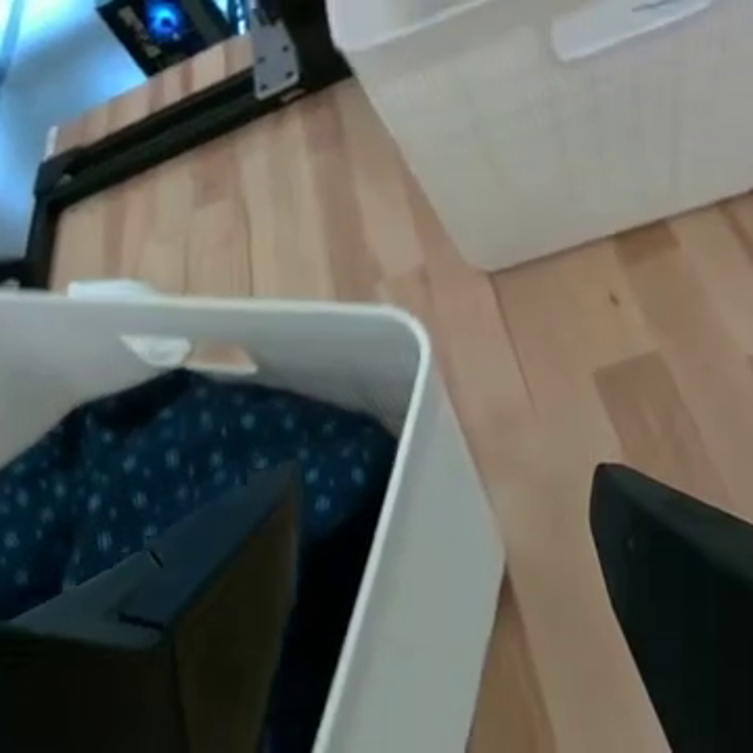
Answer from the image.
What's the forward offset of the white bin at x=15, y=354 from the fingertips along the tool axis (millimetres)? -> Around 249 millimetres
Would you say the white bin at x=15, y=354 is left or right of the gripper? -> Left
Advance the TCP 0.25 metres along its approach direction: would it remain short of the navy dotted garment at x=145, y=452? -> No
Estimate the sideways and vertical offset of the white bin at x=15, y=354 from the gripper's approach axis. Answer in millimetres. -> 211 millimetres to the left; 54 millimetres down
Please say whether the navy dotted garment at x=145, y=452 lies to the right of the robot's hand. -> No
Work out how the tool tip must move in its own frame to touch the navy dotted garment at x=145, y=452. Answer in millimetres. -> 101 millimetres to the left; 55 millimetres down; 131 millimetres forward
